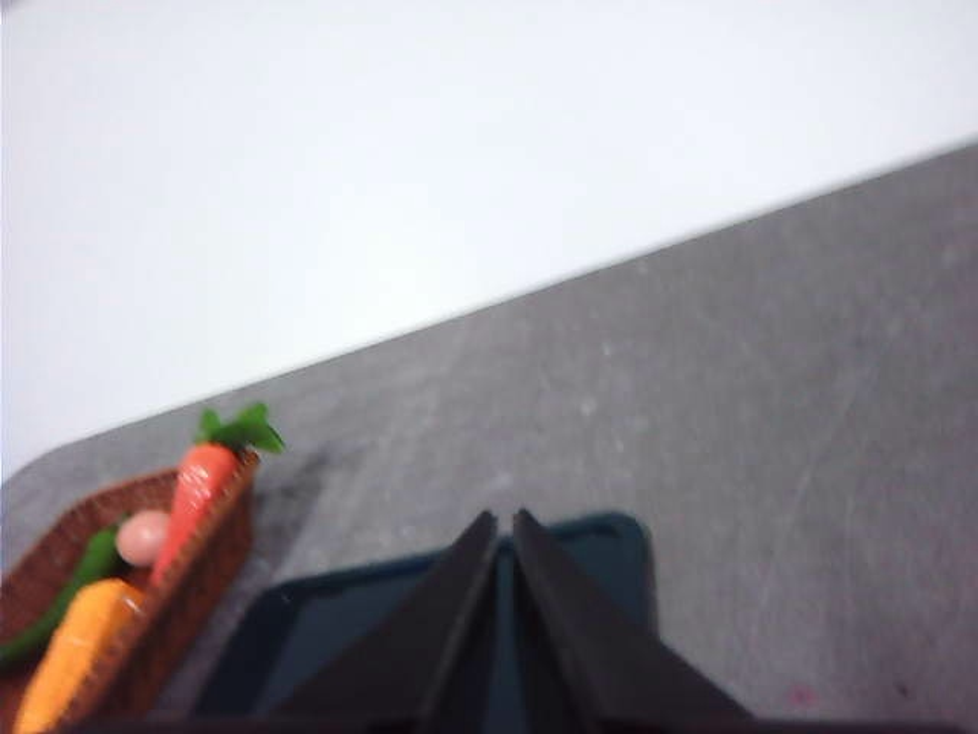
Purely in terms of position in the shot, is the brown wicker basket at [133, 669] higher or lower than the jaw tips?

lower

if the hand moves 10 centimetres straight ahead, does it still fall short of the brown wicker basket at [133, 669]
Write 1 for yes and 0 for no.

1

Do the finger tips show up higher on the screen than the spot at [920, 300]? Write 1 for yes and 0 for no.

0

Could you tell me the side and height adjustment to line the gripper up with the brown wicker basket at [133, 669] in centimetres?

20.9 centimetres left, 23.1 centimetres down

